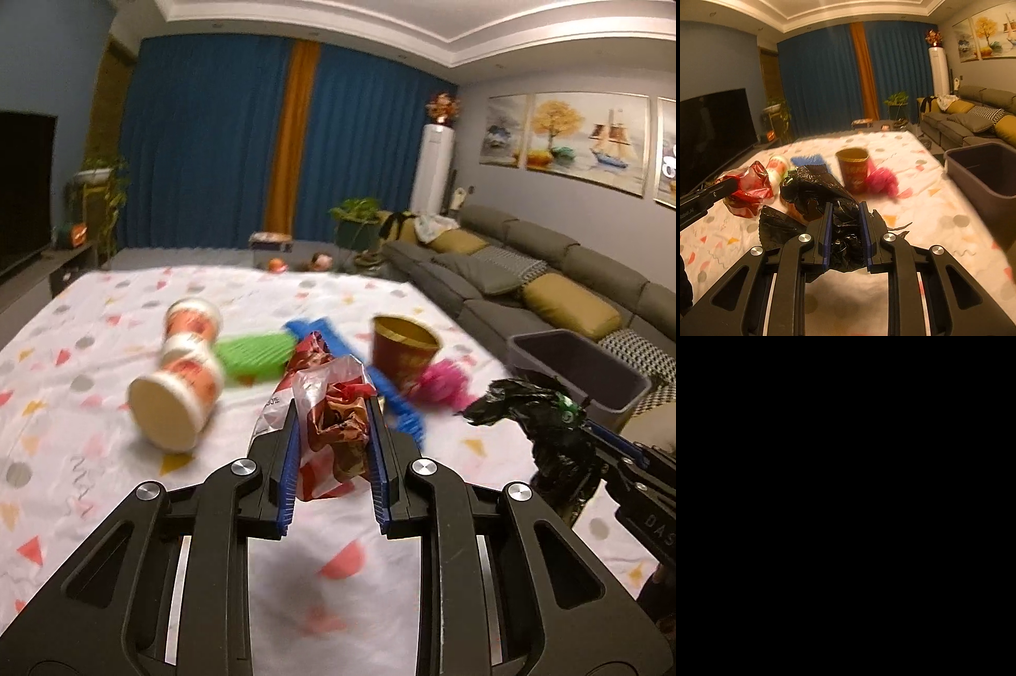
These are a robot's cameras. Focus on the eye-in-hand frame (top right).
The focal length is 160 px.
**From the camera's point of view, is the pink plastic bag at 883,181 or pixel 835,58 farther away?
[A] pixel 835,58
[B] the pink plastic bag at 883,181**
[A]

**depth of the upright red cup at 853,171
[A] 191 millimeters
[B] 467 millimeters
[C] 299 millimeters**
[C]

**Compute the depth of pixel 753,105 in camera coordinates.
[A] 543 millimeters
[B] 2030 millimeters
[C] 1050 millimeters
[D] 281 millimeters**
[B]

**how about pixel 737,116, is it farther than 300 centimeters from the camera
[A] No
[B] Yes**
[A]

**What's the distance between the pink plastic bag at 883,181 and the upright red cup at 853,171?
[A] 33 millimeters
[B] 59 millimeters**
[B]

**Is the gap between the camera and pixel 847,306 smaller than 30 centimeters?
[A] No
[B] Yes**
[B]

